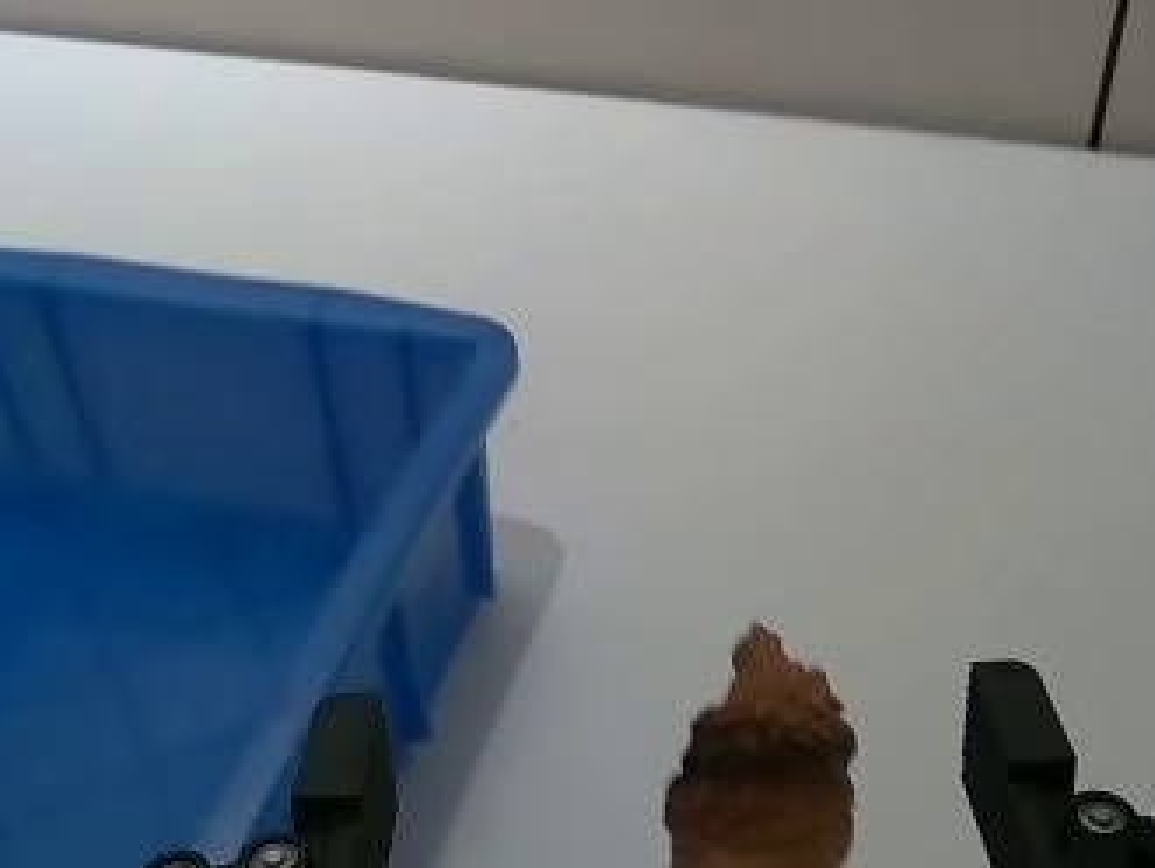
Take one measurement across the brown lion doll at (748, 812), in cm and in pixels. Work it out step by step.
Actual size ≈ 3.3 cm
Edges: (667, 809), (852, 817)
Size in the image = √((852 − 667)² + (817 − 809)²) = 185 px
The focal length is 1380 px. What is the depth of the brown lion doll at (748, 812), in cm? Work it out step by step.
Depth = focal length × actual size ÷ size in the image = 1380 × 3.3 ÷ 185 = 24.6 cm
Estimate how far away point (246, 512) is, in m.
0.375
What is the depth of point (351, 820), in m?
0.158
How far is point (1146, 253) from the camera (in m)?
0.478
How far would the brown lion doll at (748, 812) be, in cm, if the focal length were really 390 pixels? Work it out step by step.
Depth = focal length × actual size ÷ size in the image = 390 × 3.3 ÷ 185 = 7.0 cm
